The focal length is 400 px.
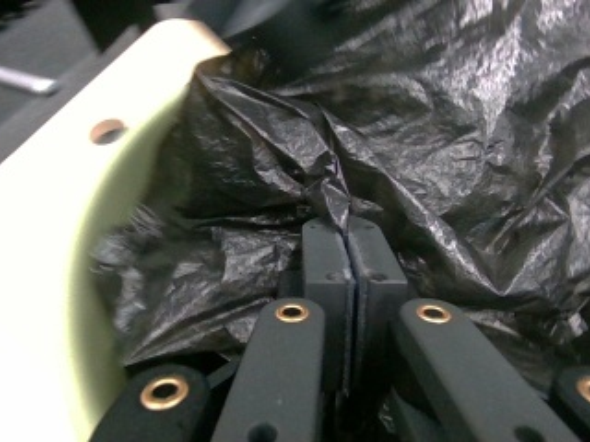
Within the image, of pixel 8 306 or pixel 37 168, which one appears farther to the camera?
pixel 37 168

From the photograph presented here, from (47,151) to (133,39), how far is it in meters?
1.552

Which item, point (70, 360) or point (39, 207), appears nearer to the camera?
point (70, 360)

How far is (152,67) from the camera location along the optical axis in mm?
548

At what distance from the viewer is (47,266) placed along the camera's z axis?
1.212 ft

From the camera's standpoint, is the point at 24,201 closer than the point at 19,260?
No

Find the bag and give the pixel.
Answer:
[330, 188]

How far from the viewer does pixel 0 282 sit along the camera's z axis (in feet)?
1.192

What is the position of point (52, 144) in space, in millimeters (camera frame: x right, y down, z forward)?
(-284, -90, 472)

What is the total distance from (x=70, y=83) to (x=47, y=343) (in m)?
1.702

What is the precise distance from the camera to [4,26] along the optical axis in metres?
2.060

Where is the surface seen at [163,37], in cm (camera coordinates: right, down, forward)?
(-19.4, -27.1, 59.2)

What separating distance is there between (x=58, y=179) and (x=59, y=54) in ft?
5.885

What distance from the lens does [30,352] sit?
12.66 inches

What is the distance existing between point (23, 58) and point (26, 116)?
476mm

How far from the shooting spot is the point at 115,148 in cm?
45.8

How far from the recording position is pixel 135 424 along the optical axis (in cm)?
5.0

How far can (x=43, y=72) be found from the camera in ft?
5.819
